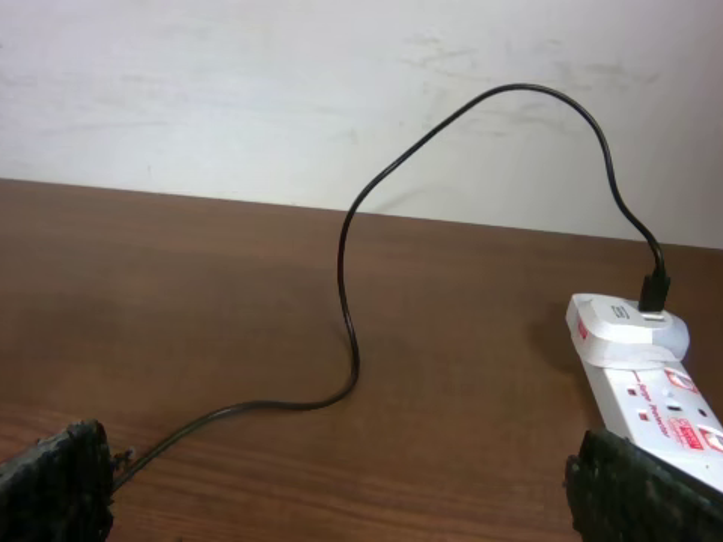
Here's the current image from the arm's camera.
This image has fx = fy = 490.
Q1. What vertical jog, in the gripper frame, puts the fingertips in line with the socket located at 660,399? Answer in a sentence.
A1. For the arm to point straight at the socket located at 660,399, its up/down shift in the tool frame is 13.8 cm down.

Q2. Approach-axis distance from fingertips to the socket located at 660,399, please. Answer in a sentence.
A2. The gripper's remaining advance to be level with the socket located at 660,399 is 18.3 cm.

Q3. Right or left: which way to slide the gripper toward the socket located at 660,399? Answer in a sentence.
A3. To line up with the socket located at 660,399, the gripper must shift right.

